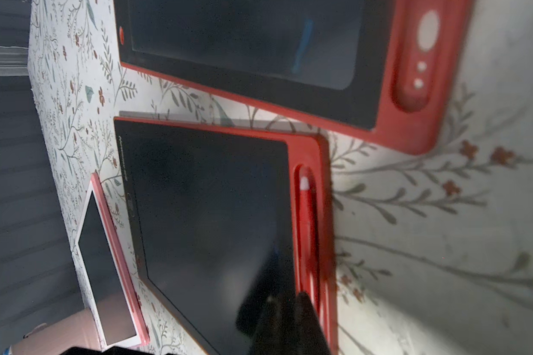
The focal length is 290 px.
Is the gripper lined up with the tablet seen at x=228, y=249 to within 3 cm?
no
Lining up with the stylus seen at x=308, y=231 — what's the left/right and up/down move for the gripper? Reply in plain English.
The move is 0.5 cm to the right and 1.6 cm up.
Along the approach axis only, how far from the fingertips to the stylus seen at x=308, y=231? Reply in plain English.
That'd be 1.7 cm.
How far to go forward till I'm level with the tablet seen at x=228, y=249? Reply in plain English.
4.6 cm in the pointing direction.
